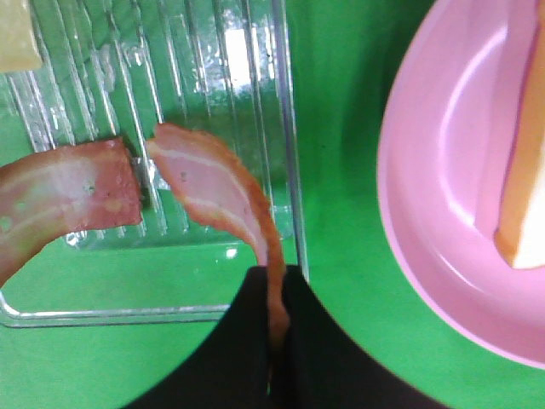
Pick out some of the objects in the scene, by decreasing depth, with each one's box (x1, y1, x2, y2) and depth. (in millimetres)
clear plastic tray: [0, 0, 307, 327]; 178 mm
pink plate: [378, 0, 545, 369]; 174 mm
bread slice: [494, 0, 545, 268]; 174 mm

